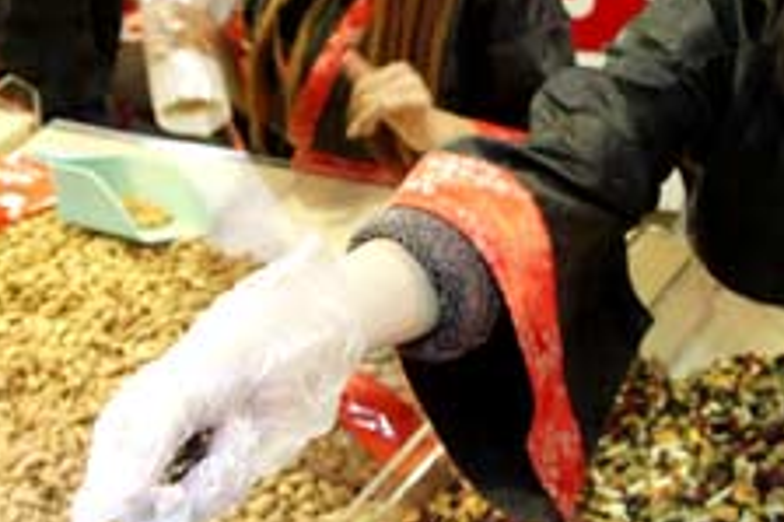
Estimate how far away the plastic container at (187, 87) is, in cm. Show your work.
Edges: (188, 47), (188, 138)
Real size ≈ 11.9 cm
Size in the image = 138 − 47 = 91 px
Focal length ≈ 1480 px
Depth = focal length × real size ÷ size in the image = 1480 × 11.9 ÷ 91 = 193.5 cm
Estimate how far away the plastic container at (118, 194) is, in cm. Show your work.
Edges: (54, 199), (204, 199)
Real size ≈ 19.2 cm
Size in the image = 204 − 54 = 150 px
Depth = focal length × real size ÷ size in the image = 1480 × 19.2 ÷ 150 = 189.4 cm
